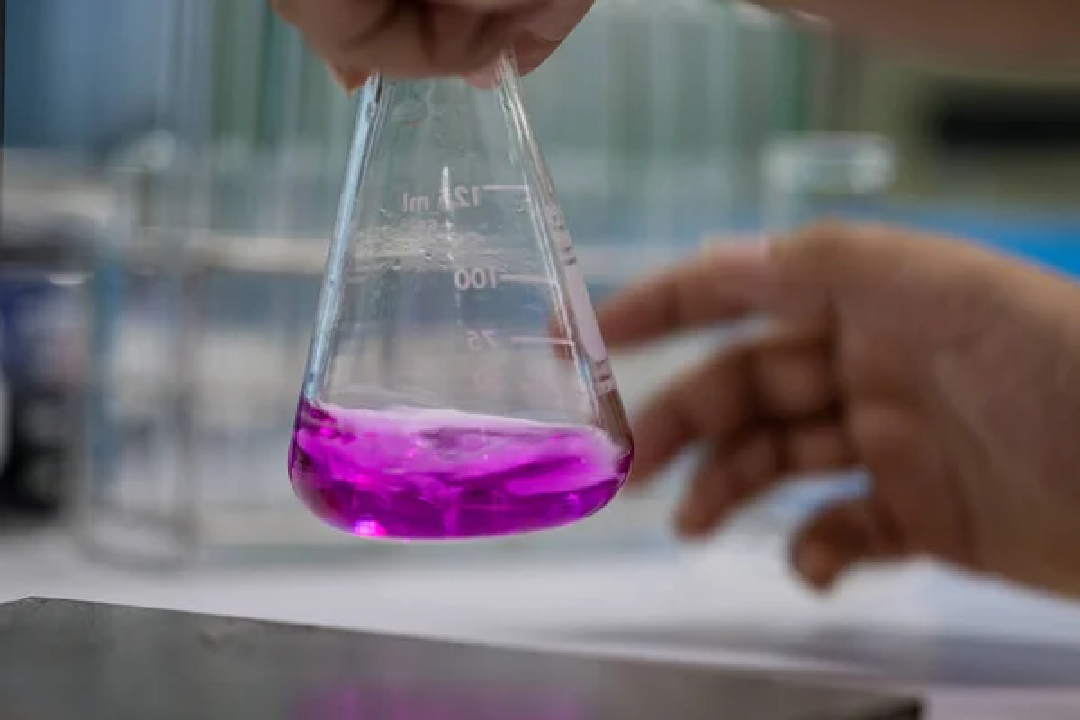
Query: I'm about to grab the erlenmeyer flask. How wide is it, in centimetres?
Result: roughly 5.6 centimetres
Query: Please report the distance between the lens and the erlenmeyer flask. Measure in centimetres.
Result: roughly 48.3 centimetres
